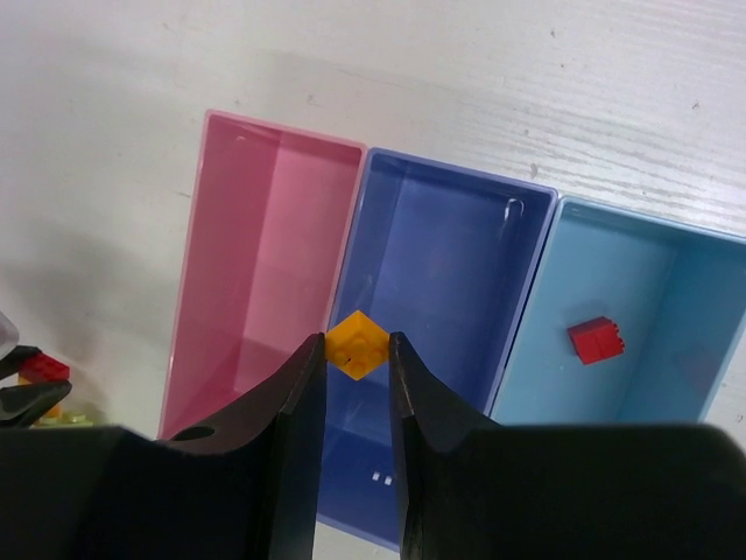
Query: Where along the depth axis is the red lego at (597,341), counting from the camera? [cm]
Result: Around 22.3 centimeters
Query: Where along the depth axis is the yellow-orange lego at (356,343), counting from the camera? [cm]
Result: Around 14.3 centimeters
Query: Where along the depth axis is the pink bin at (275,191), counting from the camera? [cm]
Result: Around 26.5 centimeters
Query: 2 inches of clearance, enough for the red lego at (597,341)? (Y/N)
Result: Y
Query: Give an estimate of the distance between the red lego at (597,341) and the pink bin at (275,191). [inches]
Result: Around 7.4 inches
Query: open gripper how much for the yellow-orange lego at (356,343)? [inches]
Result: Around 0.7 inches
